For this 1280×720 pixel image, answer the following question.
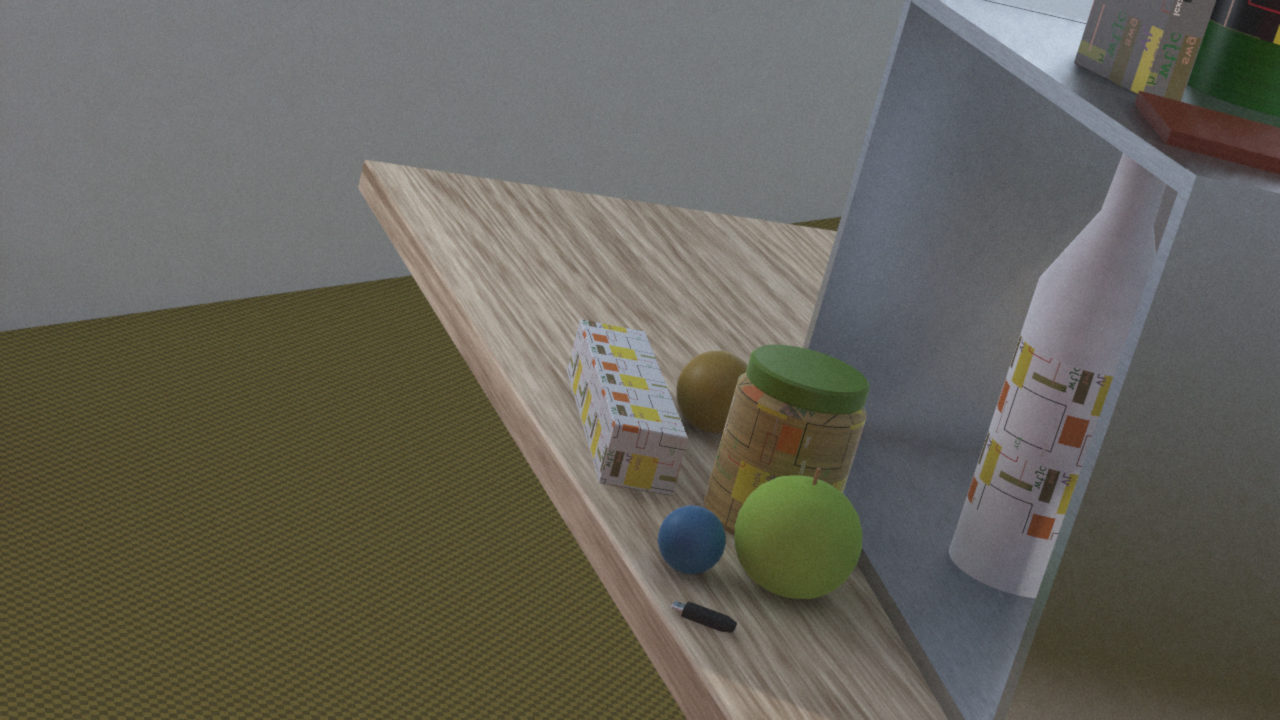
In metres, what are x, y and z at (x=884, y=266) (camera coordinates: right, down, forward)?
(0.169, -0.065, 1.419)

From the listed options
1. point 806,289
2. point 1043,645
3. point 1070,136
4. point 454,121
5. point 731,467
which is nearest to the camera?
point 1043,645

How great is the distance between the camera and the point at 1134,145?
1013 mm

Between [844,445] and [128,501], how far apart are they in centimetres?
216.8

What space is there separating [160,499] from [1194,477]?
2459 mm

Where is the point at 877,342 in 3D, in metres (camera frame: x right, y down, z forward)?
(0.167, -0.012, 1.440)

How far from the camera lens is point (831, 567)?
1.173 meters

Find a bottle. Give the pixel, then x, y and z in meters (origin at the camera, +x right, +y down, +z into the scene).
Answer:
(1057, 389), at (0.249, 0.018, 1.222)

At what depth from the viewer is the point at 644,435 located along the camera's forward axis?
1284mm

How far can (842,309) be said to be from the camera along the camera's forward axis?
1.426 metres

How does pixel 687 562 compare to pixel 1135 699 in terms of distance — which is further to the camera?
pixel 687 562

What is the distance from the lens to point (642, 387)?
4.443ft

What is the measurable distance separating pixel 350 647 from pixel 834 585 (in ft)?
6.107

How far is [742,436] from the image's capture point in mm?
1251

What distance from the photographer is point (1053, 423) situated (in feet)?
4.029

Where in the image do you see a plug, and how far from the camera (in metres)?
[705,616], 1.138 metres

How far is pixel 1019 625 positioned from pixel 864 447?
251mm

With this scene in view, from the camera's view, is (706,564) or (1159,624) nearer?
(1159,624)

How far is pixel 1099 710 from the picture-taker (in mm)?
1050
